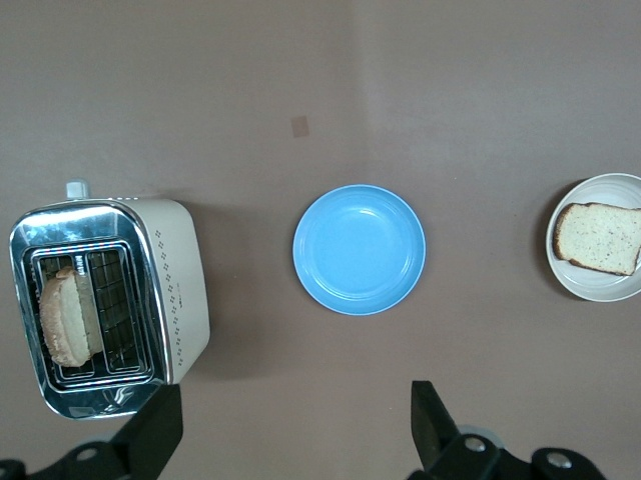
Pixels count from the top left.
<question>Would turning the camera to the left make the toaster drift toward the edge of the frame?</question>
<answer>no</answer>
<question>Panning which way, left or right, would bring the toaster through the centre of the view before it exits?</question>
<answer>left</answer>
